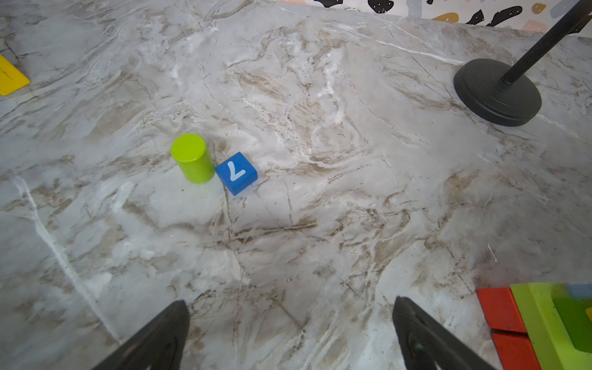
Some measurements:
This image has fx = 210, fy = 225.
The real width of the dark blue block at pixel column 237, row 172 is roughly 31 millimeters.
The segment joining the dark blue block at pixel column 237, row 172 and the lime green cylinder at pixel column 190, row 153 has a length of 44 millimeters.
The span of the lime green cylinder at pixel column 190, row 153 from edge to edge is 27 millimeters.
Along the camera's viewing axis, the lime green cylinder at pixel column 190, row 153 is 181 millimeters out.
